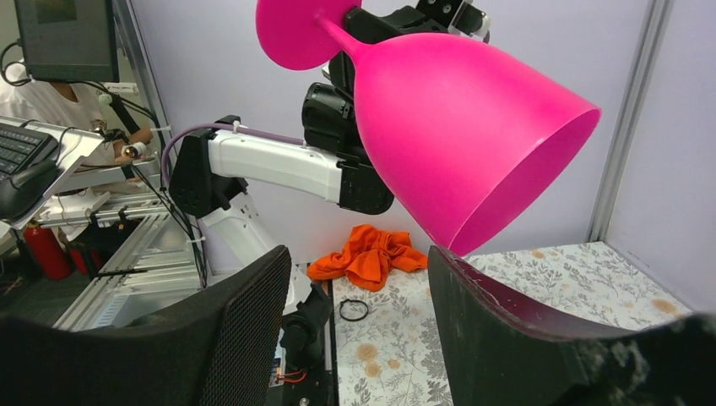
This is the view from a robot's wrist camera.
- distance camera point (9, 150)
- 59.1 cm
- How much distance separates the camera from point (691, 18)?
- 68.0 cm
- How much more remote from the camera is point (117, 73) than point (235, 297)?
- 44.5 cm
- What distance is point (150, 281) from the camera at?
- 90.0 cm
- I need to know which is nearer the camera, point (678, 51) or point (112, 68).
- point (112, 68)
